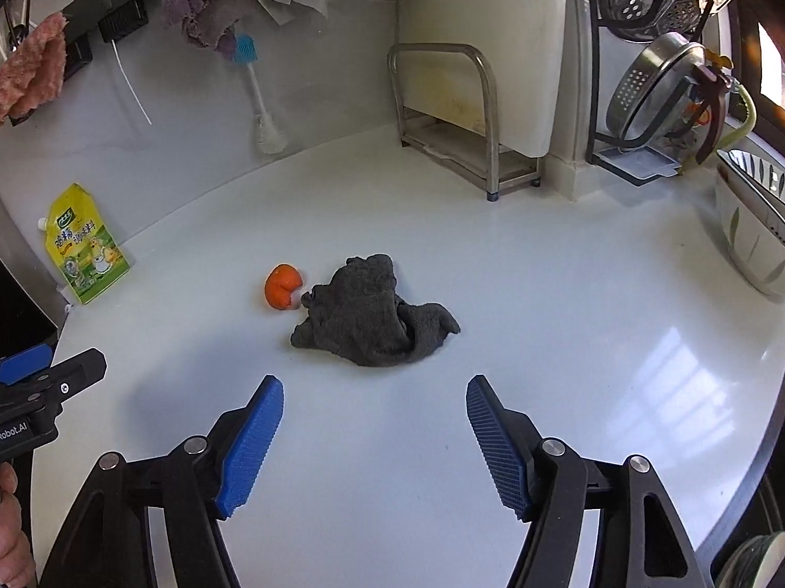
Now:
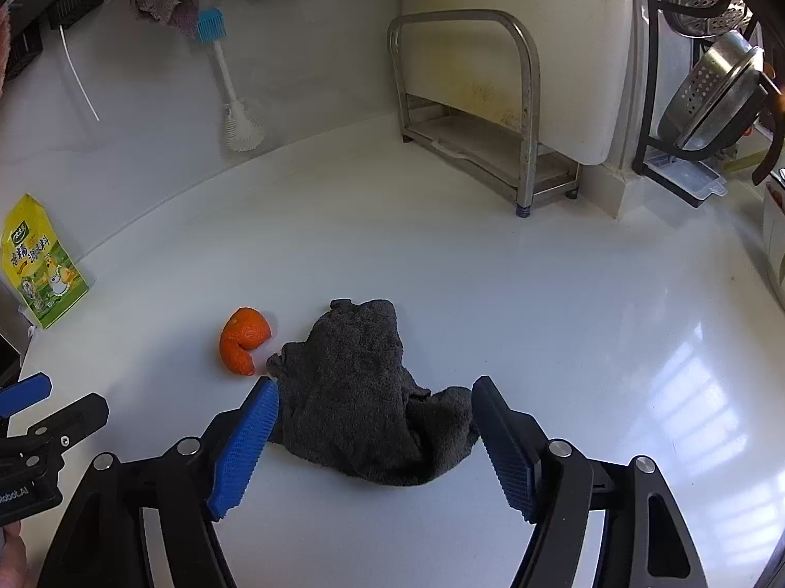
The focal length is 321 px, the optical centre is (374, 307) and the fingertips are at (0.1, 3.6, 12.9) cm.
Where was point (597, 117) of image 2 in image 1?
[536, 121]
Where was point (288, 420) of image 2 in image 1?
[318, 327]
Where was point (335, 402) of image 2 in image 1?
[351, 310]
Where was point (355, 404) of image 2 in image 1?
[365, 309]
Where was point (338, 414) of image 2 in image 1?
[352, 315]
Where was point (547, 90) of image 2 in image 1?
[502, 103]
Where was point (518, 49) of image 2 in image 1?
[479, 74]
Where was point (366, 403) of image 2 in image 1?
[371, 307]
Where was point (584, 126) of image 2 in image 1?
[529, 128]
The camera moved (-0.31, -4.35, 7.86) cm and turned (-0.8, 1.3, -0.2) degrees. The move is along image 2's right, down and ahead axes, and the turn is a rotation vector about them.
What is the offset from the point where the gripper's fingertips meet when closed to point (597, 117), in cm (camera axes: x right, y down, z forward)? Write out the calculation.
In image 1: (536, 121)
Lens distortion: too large to triangulate
Depth by eye ≈ 13.6 cm
Right of the camera ≈ 13.8 cm
Down from the camera ≈ -11.8 cm
From the fingertips = (right, down, depth) - fingertips = (13.8, -11.8, 13.6) - (0.1, 3.6, 12.9) = (13.7, -15.4, 0.7) cm
Between the fingers? no
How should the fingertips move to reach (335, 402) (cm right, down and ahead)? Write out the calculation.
In image 1: (351, 310)
Lens distortion: small
Corrected for the turn = (351, 310) rotated by (0.8, -1.3, 0.2) degrees = (344, 305)
Shift in y = 305 - 402 = -97 px
Pixels from centre = 305 - 307 = -2 px
Depth = (focal length · move down - pixels from centre · move ahead) / shift = (321 · (-4.35) - (-2) · 7.86) / (-97) = (-1396.35 - (-15.72)) / (-97) = -1380.63 / (-97) = 14.2 cm
Right of the camera = (x - centre x) · depth / focal length = (335 - 374) · 14.2 / 321 = -1.7 cm
Down from the camera = (y - centre y) · depth / focal length = (402 - 307) · 14.2 / 321 = 4.2 cm
From the fingertips = (right, down, depth) - fingertips = (-1.7, 4.2, 14.2) - (0.1, 3.6, 12.9) = (-1.8, 0.6, 1.3) cm
Between the fingers? maybe
